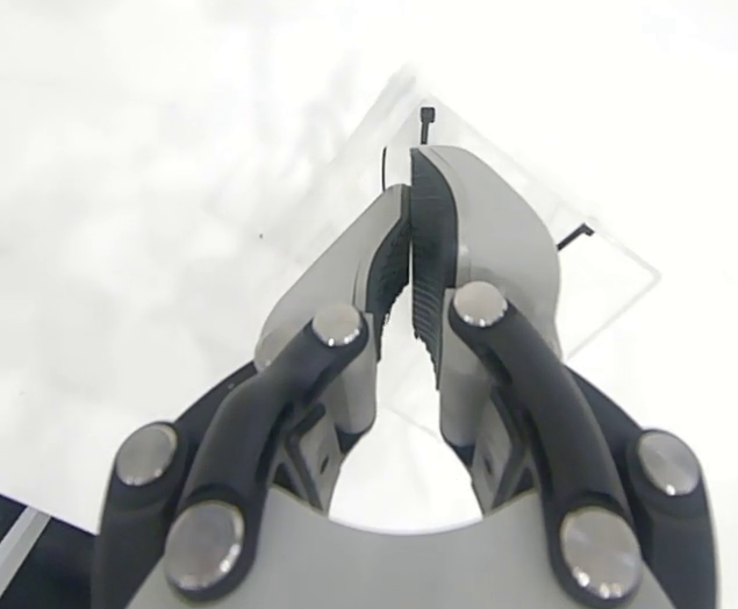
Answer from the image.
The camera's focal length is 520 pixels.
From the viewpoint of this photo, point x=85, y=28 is 15.6 centimetres away.
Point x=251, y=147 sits 17.6 centimetres from the camera.
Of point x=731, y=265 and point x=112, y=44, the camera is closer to point x=112, y=44.
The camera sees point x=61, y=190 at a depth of 19.1 centimetres.
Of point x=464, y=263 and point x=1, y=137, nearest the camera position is point x=464, y=263.
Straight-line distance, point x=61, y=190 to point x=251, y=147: 7.3 centimetres.
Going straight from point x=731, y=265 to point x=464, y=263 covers 15.4 centimetres.
